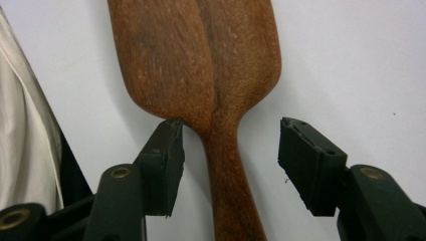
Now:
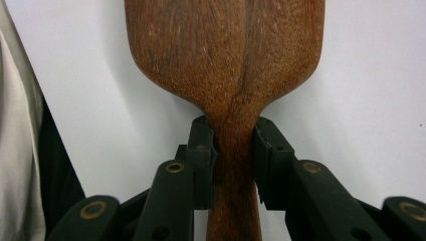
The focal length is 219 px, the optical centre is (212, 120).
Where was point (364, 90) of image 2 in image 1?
[335, 91]
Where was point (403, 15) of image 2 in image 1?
[359, 22]
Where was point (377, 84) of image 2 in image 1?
[347, 84]
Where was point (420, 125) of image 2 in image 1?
[393, 114]
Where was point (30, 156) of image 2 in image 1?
[54, 188]
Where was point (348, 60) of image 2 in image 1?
[316, 67]
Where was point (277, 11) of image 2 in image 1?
[234, 40]
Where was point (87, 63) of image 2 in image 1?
[95, 101]
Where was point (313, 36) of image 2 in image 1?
[271, 54]
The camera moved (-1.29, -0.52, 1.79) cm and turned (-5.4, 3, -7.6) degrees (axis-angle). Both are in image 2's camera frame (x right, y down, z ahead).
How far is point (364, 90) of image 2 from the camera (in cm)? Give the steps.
Match in image 1: (335, 91)
Lens distortion: small
Without the rotation = (335, 91) rotated by (5.4, -3, 7.6) degrees = (326, 87)
Shift in x = 326 - 364 = -38 px
Pixels from centre = 326 - 212 = 114 px
Depth = (focal length * move right - pixels from centre * move ahead) / shift = (219 * (-1.29) - 114 * 1.79) / (-38) = (-282.51 - 204.06) / (-38) = -486.57 / (-38) = 12.8 cm
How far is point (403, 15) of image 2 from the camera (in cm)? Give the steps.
Match in image 1: (359, 22)
Lens distortion: small
Without the rotation = (359, 22) rotated by (5.4, -3, 7.6) degrees = (362, 20)
Shift in x = 362 - 403 = -41 px
Pixels from centre = 362 - 212 = 150 px
Depth = (focal length * move right - pixels from centre * move ahead) / shift = (219 * (-1.29) - 150 * 1.79) / (-41) = (-282.51 - 268.5) / (-41) = -551.01 / (-41) = 13.4 cm
